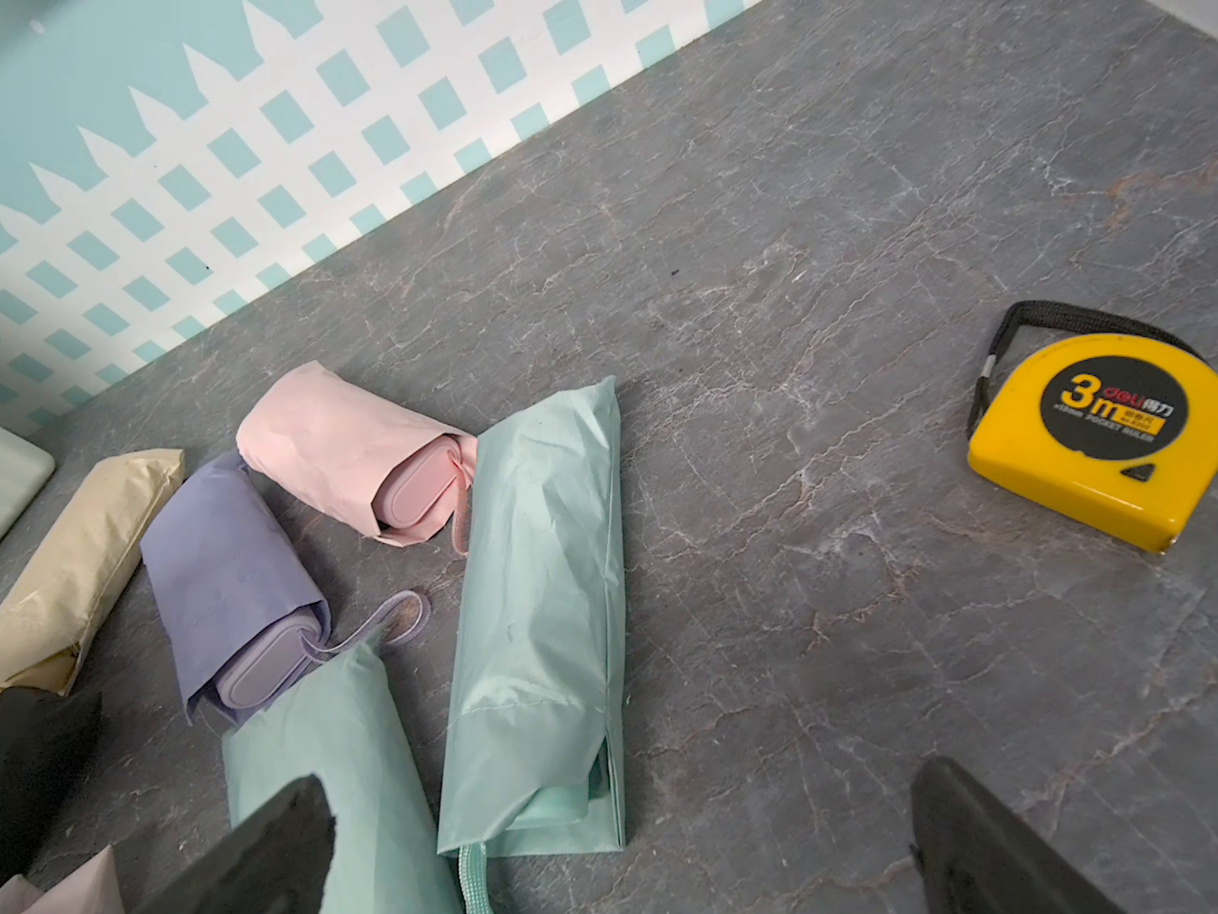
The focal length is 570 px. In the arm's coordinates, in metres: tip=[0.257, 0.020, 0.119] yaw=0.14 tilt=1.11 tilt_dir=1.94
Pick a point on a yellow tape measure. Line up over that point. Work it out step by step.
Yellow tape measure: at (1110, 428)
Spot straight below the gripper: (757, 866)
Gap right in the image: about 0.127 m
Gap up in the image: about 0.103 m
Image right, in the arm's axes = (cos(yaw), sin(yaw)) = (cos(0.14), sin(0.14)) = (0.990, 0.140)
Image up, in the arm's axes = (-sin(yaw), cos(yaw)) = (-0.140, 0.990)
Move = gap right * image right + gap up * image up = 0.127 * (0.990, 0.140) + 0.103 * (-0.140, 0.990) = (0.111, 0.120) m
Goal = tip + move = (0.257, 0.020) + (0.111, 0.120) = (0.368, 0.140) m
Length of the move = sqrt(0.111^2 + 0.120^2) = 0.163 m
Lined up to begin with (within 0.02 m)? 0.163 >= 0.02, so no
